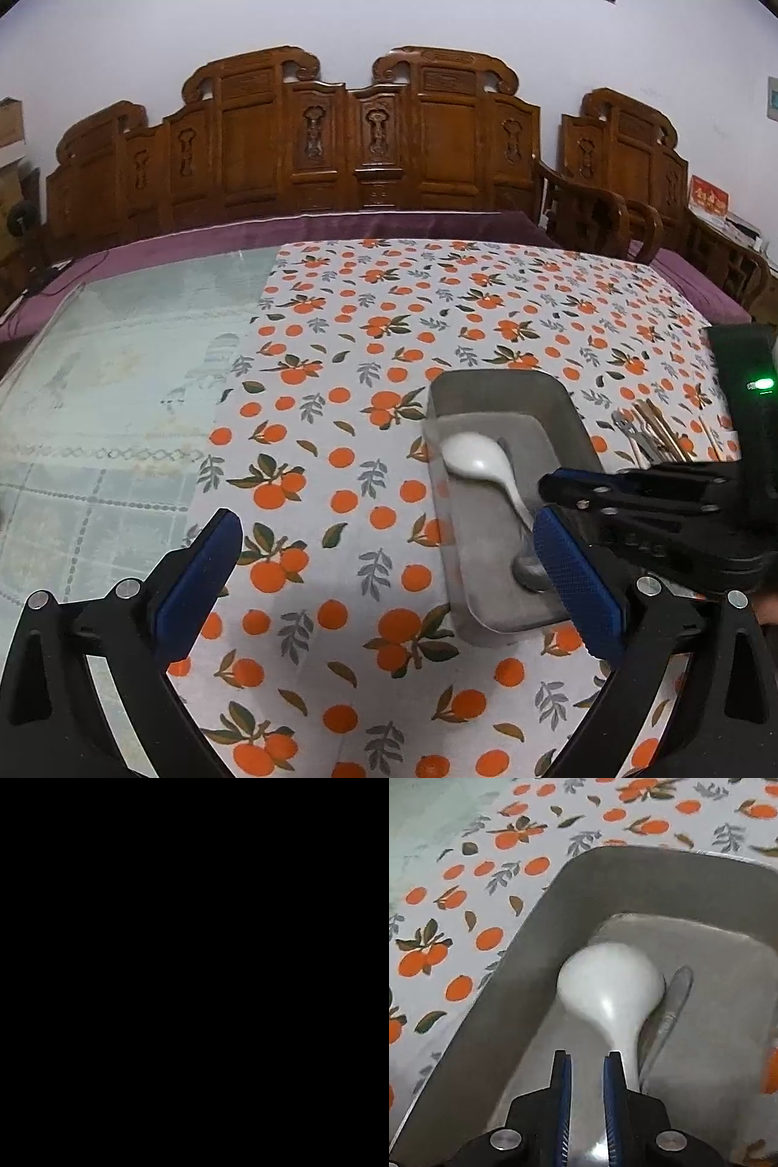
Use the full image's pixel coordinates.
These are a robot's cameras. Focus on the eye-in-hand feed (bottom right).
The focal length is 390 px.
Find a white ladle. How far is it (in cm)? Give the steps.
Position in the image: (610, 978)
Opposite edges: (595, 1029), (661, 975)
Apparent size = √((661 − 595)² + (1029 − 975)²) = 85 px
Physical size ≈ 4.2 cm
Distance from the camera = focal length × physical size ÷ apparent size = 390 × 4.2 ÷ 85 = 19.3 cm
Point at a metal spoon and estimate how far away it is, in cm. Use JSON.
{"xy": [669, 997], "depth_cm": 19.9}
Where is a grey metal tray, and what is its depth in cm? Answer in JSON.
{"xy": [678, 860], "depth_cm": 19.0}
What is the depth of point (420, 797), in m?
0.51
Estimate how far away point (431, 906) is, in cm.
31.5
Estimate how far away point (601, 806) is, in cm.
33.0
